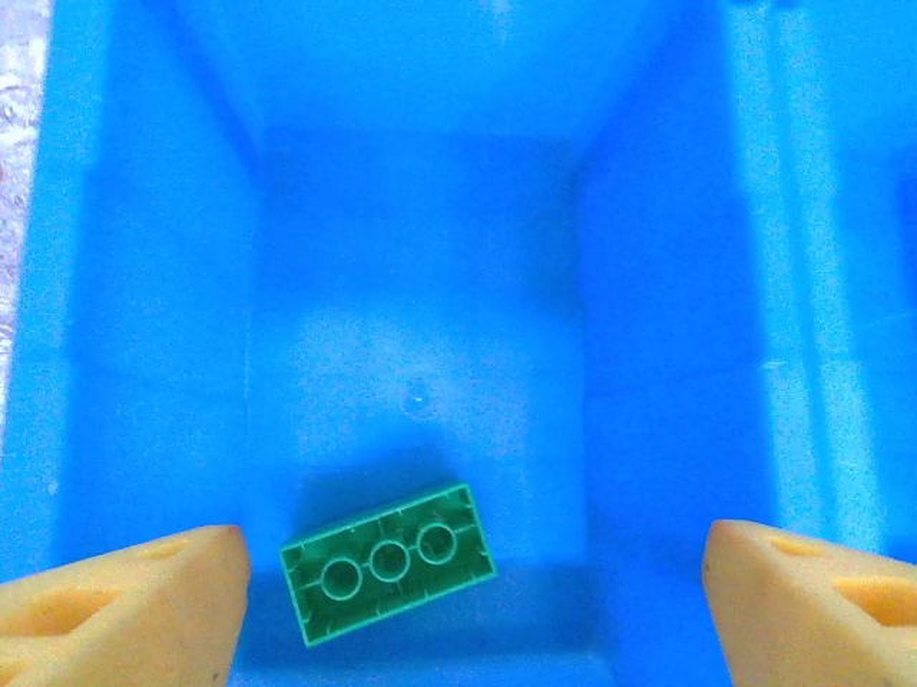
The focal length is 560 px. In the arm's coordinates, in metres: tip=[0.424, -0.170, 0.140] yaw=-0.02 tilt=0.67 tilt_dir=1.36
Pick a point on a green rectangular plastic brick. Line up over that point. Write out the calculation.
Green rectangular plastic brick: pixel (387, 563)
Going straight down, the gripper lands at: (430, 509)
Offset right in the image ≈ -0.014 m
Offset up in the image ≈ -0.016 m
Image right, in the arm's axes = (cos(yaw), sin(yaw)) = (cos(-0.02), sin(-0.02)) = (1.000, -0.020)
Image up, in the arm's axes = (-sin(yaw), cos(yaw)) = (0.020, 1.000)
Move = offset right × image right + offset up × image up = -0.014 × (1.000, -0.020) + (-0.016) × (0.020, 1.000) = (-0.014, -0.016) m
New position = tip + move = (0.424, -0.170) + (-0.014, -0.016) = (0.410, -0.186) m
Distance to move = √((-0.014)² + (-0.016)²) = 0.021 m
Lined up before the move (within 0.02 m)? 0.021 ≥ 0.02, so no
